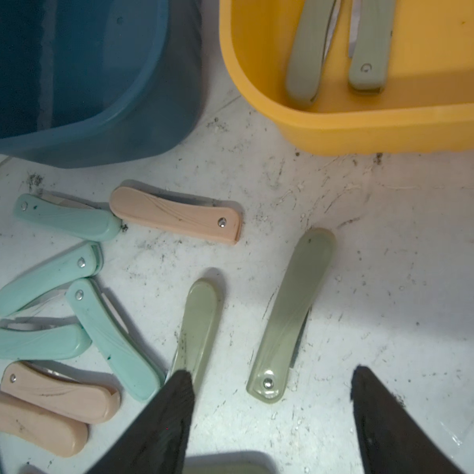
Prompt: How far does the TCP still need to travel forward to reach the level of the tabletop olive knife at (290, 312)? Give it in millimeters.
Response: approx. 59 millimeters

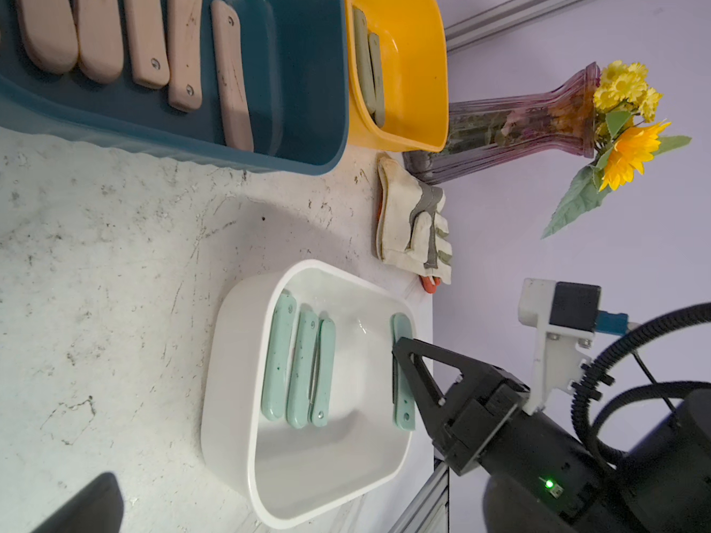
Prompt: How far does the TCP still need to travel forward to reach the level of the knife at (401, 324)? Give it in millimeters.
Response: approx. 240 millimeters

